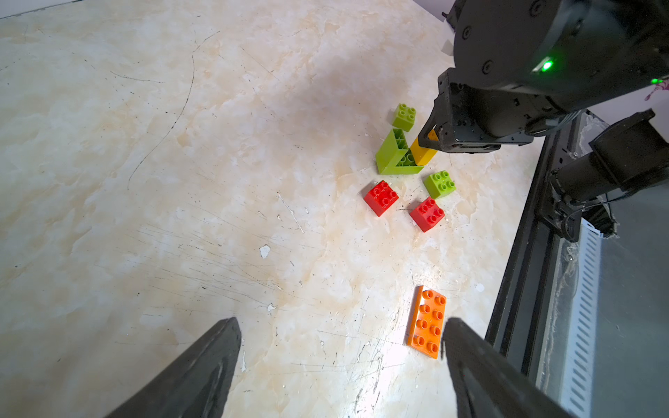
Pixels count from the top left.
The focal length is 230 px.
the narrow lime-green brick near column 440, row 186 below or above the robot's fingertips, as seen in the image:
Above.
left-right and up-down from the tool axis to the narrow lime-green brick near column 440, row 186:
Right: 14.7 cm / down: 4.5 cm.
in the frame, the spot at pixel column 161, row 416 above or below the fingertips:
Below.
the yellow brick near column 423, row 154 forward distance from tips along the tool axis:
24.2 cm.
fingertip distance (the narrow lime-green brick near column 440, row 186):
28.6 cm.
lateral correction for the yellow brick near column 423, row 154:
Right.
